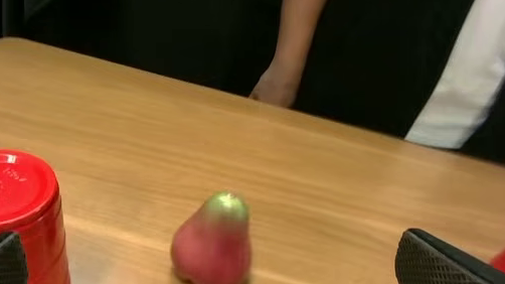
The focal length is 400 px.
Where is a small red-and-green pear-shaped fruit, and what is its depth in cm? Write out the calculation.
Position in the image: (211, 244)
Edges: (172, 244), (249, 244)
Size in pixels = 249 - 172 = 77 px
Physical size ≈ 5.8 cm
Distance = focal length × physical size / size in pixels = 400 × 5.8 / 77 = 30.1 cm
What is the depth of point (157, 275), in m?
0.308
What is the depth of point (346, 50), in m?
0.641
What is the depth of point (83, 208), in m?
0.350
